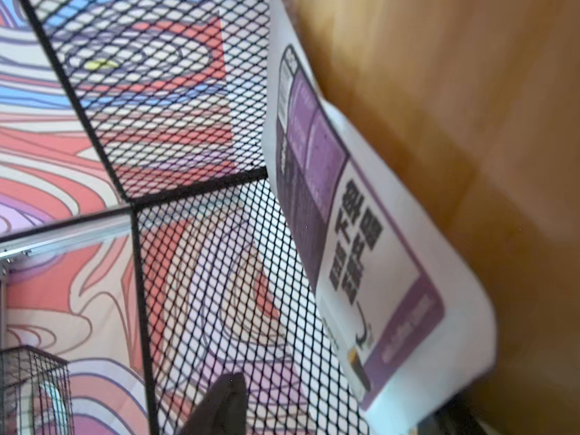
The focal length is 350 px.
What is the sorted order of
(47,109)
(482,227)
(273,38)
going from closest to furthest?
(482,227) → (273,38) → (47,109)

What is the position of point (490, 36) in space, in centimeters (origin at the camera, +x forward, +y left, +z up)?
(5.0, -3.2, 2.7)

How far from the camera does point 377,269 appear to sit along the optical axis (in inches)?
3.68

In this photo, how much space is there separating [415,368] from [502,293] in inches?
1.37

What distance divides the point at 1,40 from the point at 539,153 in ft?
1.529

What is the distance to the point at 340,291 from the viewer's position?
11.6cm

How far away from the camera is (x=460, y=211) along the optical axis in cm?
6.8

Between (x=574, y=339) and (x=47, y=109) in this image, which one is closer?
(x=574, y=339)

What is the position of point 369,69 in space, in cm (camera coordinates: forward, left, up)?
(8.7, -2.1, 3.6)

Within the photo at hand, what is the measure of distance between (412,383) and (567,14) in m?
0.083

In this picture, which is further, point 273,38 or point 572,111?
point 273,38

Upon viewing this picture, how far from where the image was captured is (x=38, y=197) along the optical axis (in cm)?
55.5

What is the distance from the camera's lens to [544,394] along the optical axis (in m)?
0.061

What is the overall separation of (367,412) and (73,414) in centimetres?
53.8

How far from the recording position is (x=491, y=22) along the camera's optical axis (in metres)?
0.049

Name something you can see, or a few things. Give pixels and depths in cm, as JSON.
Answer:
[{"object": "purple coffee pouch", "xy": [358, 230], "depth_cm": 9.8}]

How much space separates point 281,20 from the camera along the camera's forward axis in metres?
0.130

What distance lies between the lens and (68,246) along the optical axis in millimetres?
622
